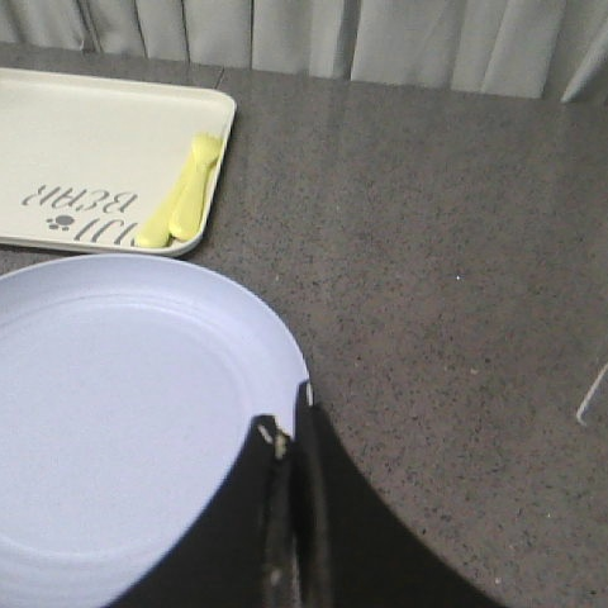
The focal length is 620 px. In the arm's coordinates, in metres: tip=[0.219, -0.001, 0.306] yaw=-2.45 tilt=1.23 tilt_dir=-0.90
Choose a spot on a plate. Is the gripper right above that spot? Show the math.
Plate: pixel (63, 414)
Going straight down, the gripper lands: below the picture
Error right in the picture ~ -0.114 m
Error up in the picture ~ 0.152 m
Picture right, in the arm's axes = (cos(yaw), sin(yaw)) = (cos(-2.45), sin(-2.45)) = (-0.770, -0.638)
Picture up, in the arm's axes = (-sin(yaw), cos(yaw)) = (0.638, -0.770)
Move = error right * picture right + error up * picture up = -0.114 * (-0.770, -0.638) + 0.152 * (0.638, -0.770) = (0.185, -0.044) m
New position = tip + move = (0.219, -0.001) + (0.185, -0.044) = (0.404, -0.045) m
Length of the move = sqrt(0.185**2 + (-0.044)**2) = 0.190 m
Lined up (within 0.02 m)? 0.190 >= 0.02, so no
